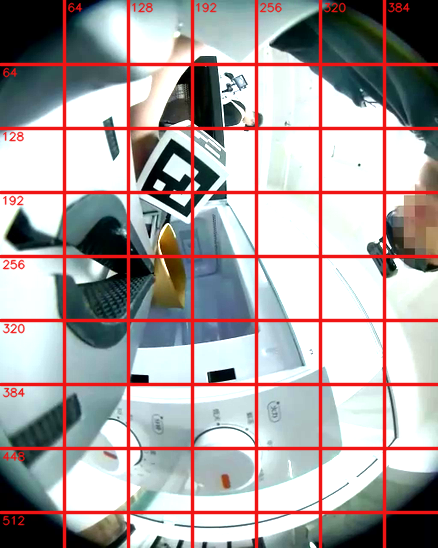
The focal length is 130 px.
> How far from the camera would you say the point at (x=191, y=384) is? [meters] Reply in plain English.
Somewhere near 0.09 m.
